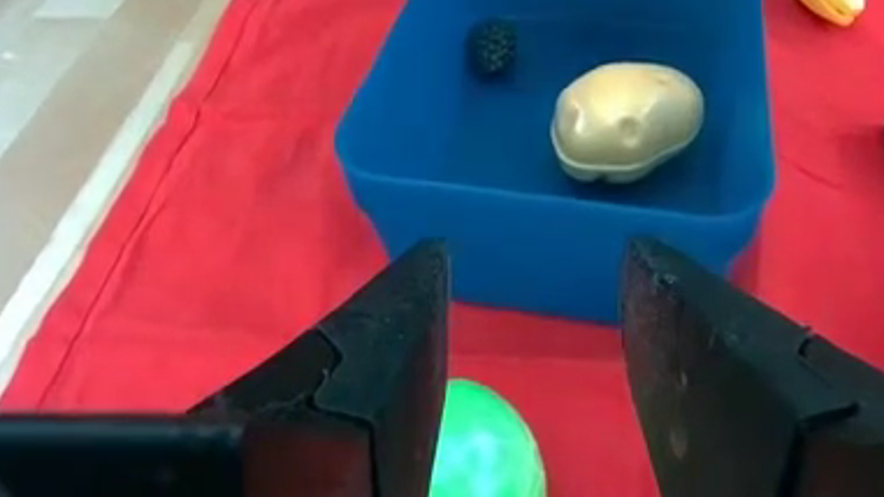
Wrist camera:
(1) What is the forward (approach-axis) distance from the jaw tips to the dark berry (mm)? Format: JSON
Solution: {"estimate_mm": 231}
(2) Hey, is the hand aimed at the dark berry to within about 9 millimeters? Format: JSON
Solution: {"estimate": false}
